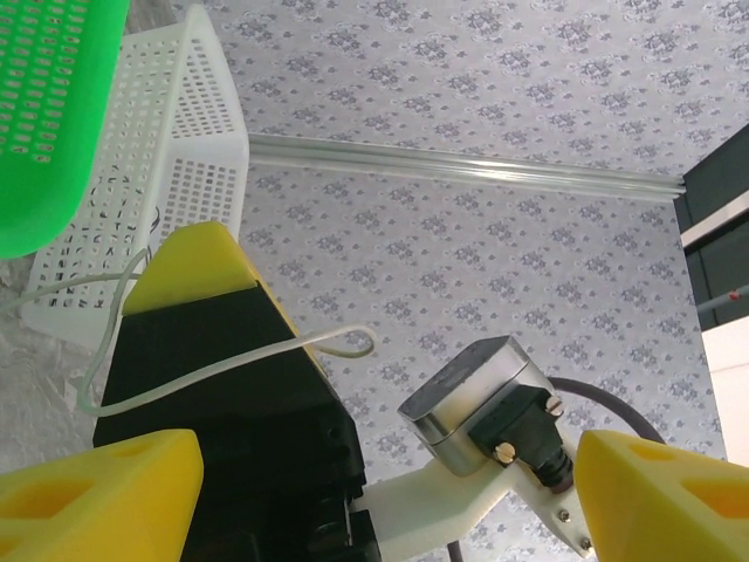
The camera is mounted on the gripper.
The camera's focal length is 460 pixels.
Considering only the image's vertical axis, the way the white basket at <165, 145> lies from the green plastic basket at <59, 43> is down.
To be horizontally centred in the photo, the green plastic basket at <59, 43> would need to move right.
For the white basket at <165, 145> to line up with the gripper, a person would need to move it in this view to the right.
